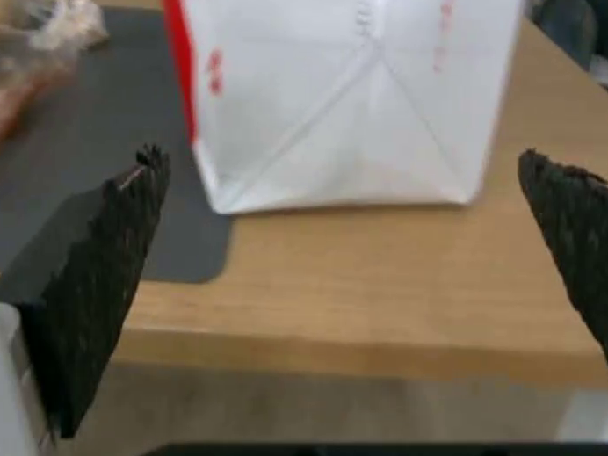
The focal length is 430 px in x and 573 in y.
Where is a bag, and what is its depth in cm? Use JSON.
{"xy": [356, 14], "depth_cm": 26.1}
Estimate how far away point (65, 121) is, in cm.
37.1
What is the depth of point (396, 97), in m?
0.281
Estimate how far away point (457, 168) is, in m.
0.311
